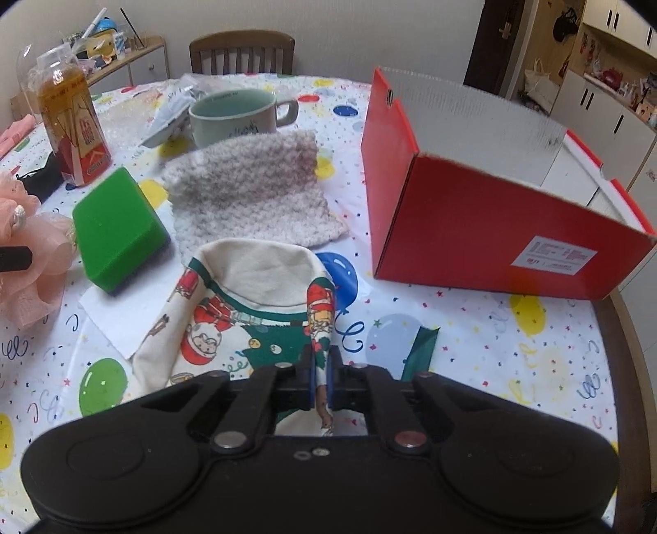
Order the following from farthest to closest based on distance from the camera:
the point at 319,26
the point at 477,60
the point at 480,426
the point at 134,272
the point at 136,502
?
the point at 477,60 > the point at 319,26 > the point at 134,272 > the point at 480,426 > the point at 136,502

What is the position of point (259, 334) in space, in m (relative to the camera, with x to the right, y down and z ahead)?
(-0.036, 0.030, 0.169)

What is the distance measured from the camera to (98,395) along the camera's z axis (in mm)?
155

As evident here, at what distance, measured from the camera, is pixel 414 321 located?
0.691 ft

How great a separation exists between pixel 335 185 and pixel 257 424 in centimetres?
27.0

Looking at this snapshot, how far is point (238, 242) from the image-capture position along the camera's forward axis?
0.591ft

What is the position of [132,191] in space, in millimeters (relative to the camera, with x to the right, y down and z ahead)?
(-158, -74, 210)

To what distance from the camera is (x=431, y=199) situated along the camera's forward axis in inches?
6.46

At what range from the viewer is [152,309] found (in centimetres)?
19.7

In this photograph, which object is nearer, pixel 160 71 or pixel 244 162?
pixel 244 162

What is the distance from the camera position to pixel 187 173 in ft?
0.691

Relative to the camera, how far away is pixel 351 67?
1.034 meters

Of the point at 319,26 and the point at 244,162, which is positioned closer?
the point at 244,162

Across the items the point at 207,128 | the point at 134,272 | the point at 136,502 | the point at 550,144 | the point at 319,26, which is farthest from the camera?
the point at 319,26

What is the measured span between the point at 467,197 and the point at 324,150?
22.6 cm

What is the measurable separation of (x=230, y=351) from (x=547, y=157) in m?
0.449

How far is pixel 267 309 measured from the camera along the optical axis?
176 millimetres

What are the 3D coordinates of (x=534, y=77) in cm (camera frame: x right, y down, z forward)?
(194.0, -186.2, 182.6)

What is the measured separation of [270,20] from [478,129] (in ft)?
3.507

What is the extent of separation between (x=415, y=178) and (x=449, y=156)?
0.243 meters

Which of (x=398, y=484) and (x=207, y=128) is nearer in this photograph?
(x=398, y=484)

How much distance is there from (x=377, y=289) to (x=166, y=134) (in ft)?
0.900

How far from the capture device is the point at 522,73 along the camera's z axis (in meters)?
1.904
